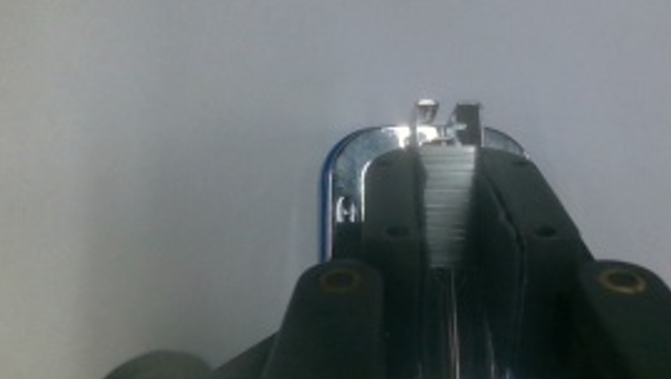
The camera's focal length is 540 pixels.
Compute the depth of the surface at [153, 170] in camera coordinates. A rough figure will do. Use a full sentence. The surface at [153, 170] is at a depth of 0.16 meters.
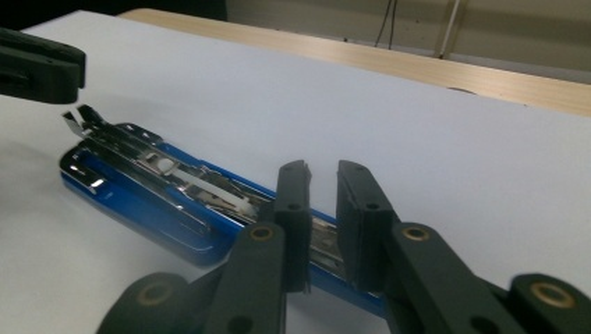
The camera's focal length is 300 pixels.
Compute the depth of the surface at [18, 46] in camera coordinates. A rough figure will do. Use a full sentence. The surface at [18, 46] is at a depth of 0.16 meters.
